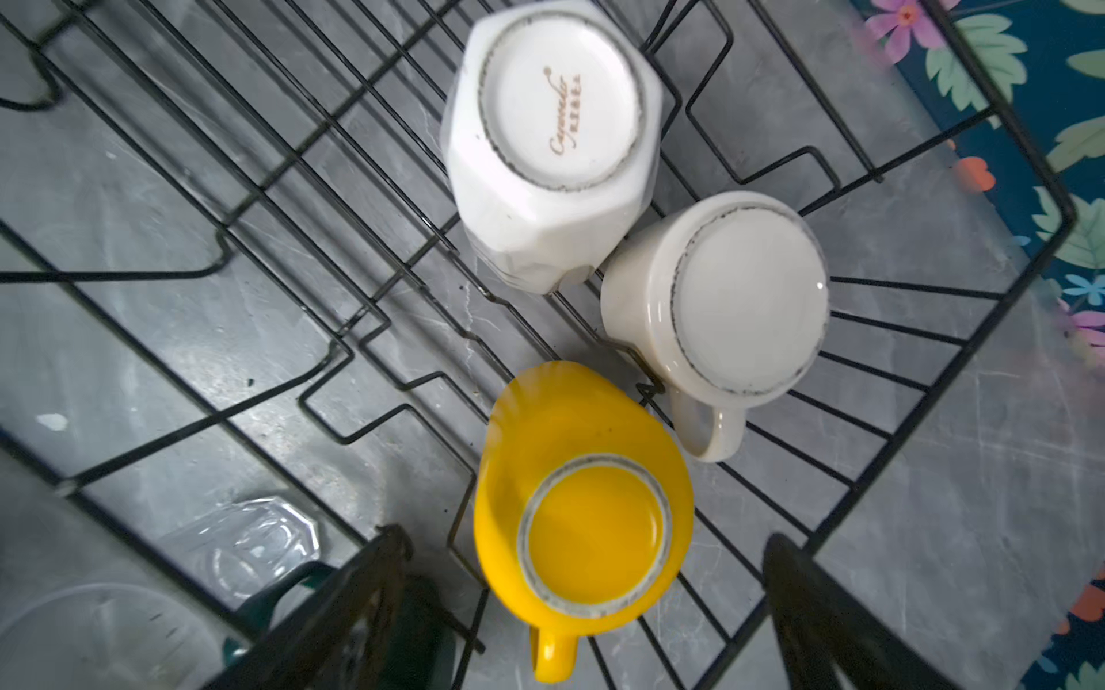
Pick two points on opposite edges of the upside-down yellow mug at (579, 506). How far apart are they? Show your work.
True span ≈ 7.6 cm
Edge pixels: (478, 559), (682, 454)
Span in the image = sqrt((682 - 478)^2 + (559 - 454)^2) = 229 px
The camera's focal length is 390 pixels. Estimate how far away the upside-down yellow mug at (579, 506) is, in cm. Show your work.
Depth = focal length * true span / span in the image = 390 * 7.6 / 229 = 12.9 cm
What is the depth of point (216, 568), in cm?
22.1
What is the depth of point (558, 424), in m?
0.128
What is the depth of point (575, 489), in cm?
12.4
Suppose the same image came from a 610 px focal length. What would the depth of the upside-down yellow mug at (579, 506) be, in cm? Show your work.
Depth = focal length * true span / span in the image = 610 * 7.6 / 229 = 20.2 cm
